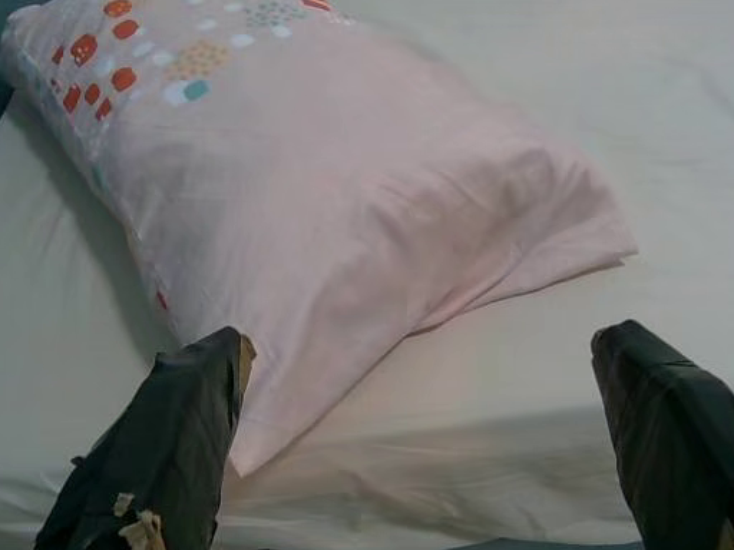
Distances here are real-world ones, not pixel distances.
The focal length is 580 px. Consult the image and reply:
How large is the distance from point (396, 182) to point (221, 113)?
0.488ft

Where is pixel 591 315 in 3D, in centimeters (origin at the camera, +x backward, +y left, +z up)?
(-50.1, -19.1, -3.5)

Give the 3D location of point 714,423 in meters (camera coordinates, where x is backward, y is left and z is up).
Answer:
(-0.072, -0.043, -0.018)

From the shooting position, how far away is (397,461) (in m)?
0.447

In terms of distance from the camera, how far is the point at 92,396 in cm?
47.0

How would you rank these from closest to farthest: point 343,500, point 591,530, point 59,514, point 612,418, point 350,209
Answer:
point 59,514, point 612,418, point 350,209, point 343,500, point 591,530

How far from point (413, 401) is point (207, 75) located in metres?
0.315

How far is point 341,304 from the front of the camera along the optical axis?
0.392 m

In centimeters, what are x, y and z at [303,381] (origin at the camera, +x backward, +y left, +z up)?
(-36.8, 4.1, -6.7)

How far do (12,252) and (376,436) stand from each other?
0.417 metres

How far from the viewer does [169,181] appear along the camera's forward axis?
16.94 inches

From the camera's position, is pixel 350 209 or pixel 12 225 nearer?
pixel 350 209

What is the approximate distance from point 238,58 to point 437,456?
1.199 ft

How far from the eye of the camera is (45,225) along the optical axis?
1.987 ft

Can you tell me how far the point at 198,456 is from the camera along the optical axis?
80 mm

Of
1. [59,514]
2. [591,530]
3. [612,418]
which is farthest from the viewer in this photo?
[591,530]

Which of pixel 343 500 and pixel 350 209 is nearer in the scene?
pixel 350 209

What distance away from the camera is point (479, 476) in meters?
0.472

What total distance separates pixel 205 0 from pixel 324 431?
428 millimetres

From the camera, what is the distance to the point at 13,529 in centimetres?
45.9

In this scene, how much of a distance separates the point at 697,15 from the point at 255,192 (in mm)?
833

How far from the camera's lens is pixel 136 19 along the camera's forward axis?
56.1 cm
